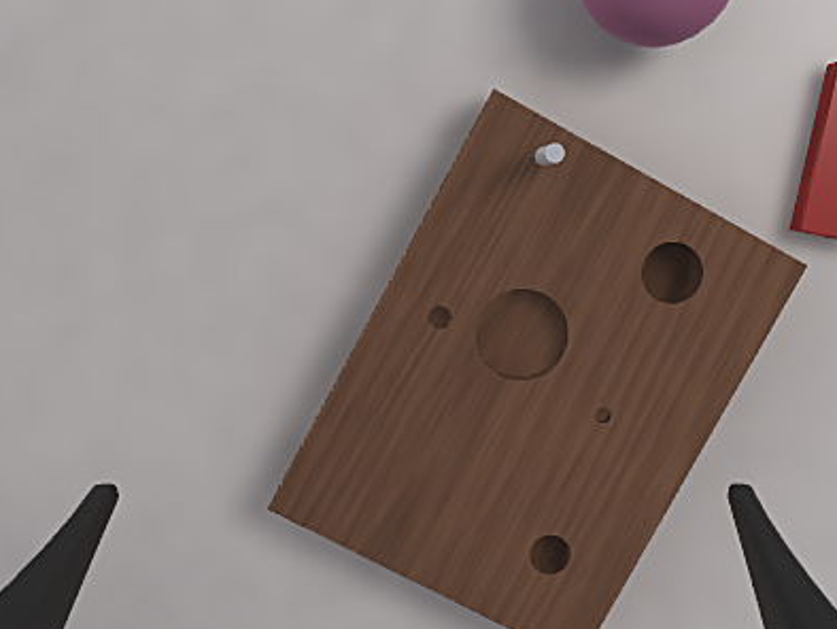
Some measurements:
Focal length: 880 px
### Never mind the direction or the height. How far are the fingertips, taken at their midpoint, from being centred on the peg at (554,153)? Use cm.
7.3 cm

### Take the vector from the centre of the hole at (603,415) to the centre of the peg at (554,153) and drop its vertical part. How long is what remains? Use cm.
9.7 cm

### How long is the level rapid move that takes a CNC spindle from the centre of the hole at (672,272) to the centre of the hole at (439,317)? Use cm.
8.6 cm

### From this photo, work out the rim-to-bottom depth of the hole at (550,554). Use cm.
1.1 cm

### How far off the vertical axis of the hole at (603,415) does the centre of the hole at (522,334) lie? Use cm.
4.3 cm

